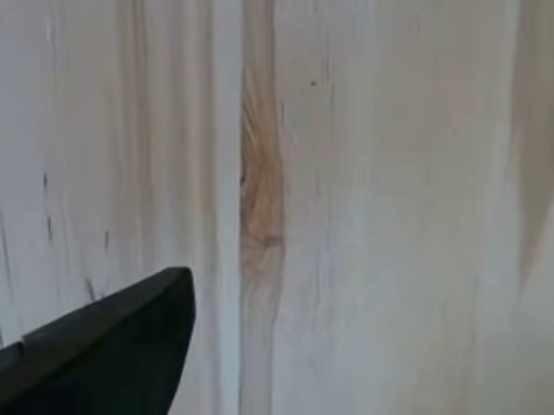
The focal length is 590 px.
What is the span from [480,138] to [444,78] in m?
0.03

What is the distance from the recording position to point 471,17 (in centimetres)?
19.2

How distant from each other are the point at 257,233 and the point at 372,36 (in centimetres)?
7.9

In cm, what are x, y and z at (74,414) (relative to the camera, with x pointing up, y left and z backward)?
(-2.5, 2.4, -7.5)

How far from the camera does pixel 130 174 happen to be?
0.21m

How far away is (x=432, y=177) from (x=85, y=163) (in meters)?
0.12

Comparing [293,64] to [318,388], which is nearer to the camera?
[293,64]

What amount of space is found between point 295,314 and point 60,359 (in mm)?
146

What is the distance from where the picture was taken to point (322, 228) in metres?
0.21

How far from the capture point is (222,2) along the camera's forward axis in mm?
194

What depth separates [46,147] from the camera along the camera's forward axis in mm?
205

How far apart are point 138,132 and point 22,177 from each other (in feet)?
0.13

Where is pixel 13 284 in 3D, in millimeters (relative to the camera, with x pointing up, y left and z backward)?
(-26, 88, -215)

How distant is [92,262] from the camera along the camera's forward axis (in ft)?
0.70

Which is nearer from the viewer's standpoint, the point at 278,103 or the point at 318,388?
the point at 278,103

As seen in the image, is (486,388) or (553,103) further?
(486,388)

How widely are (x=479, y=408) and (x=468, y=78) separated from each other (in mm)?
128

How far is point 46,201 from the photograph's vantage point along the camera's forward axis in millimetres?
209

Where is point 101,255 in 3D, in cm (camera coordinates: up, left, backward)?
(-1.6, 5.9, -21.2)

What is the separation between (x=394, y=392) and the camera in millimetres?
220

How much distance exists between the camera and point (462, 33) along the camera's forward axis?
19.3cm
